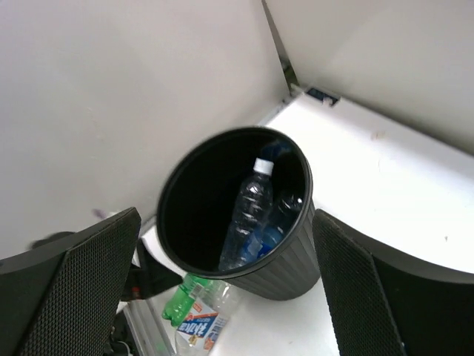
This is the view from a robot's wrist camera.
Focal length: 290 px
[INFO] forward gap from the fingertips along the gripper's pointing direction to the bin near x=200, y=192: 22.7 cm
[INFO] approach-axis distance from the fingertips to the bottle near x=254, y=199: 20.0 cm
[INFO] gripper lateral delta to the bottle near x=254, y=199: right by 3.3 cm
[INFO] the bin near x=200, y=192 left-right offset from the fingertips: left by 6.0 cm
